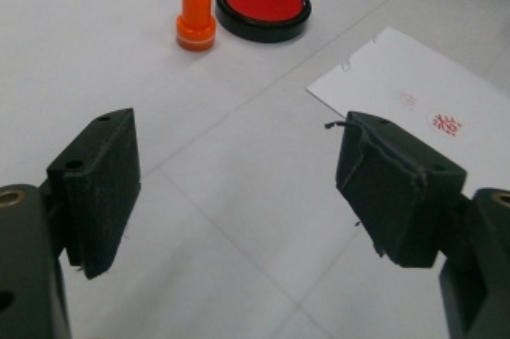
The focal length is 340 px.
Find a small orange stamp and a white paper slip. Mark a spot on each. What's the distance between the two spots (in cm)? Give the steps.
Small orange stamp: at (196, 16), depth: about 20.6 cm
White paper slip: at (461, 146), depth: about 19.4 cm
Gap across the image: about 17.5 cm
Depth gap = 20.6 - 19.4 = 1.2 cm
Total distance = sqrt(gap across the image^2 + depth gap^2) = sqrt(17.5^2 + 1.2^2) = 17.5 cm
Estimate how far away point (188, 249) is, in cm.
14.7
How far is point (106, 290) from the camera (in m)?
0.135
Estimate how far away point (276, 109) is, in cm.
19.8
